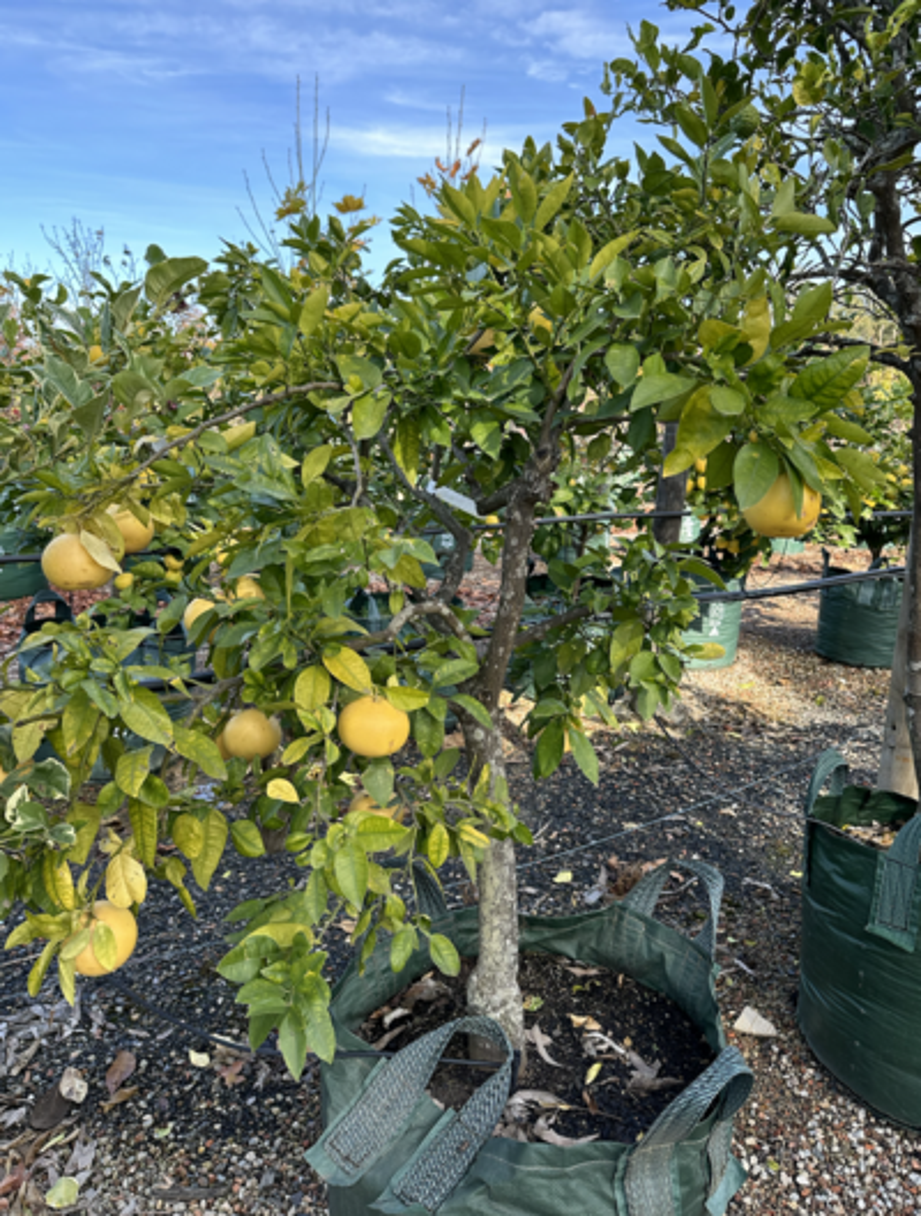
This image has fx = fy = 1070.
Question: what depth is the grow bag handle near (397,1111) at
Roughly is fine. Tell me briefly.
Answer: Estimated at 1.5 m.

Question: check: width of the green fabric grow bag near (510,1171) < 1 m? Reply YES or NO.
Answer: YES

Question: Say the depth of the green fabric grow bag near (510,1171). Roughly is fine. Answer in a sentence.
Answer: It's roughly 1.4 m from the lens.

